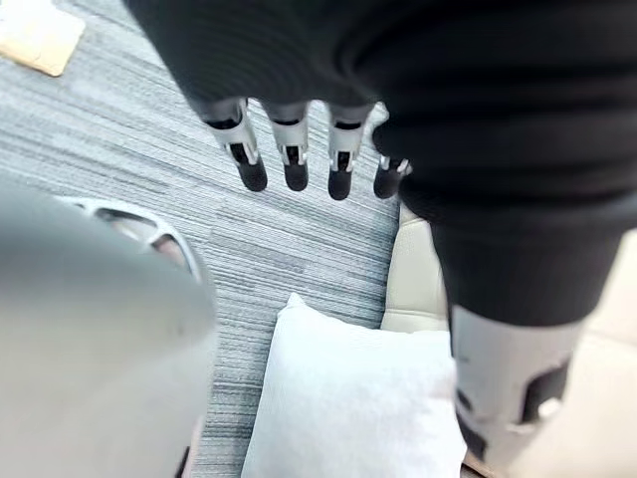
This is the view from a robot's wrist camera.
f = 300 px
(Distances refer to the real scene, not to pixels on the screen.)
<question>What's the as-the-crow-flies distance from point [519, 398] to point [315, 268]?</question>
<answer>Approximately 56.5 cm.</answer>
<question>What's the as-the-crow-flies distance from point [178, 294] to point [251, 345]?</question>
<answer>Approximately 45.5 cm.</answer>
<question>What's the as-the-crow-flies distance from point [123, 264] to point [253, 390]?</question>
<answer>Approximately 52.2 cm.</answer>
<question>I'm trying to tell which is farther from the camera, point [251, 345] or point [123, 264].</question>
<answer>Point [251, 345].</answer>
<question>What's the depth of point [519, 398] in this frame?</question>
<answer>Approximately 7.2 cm.</answer>
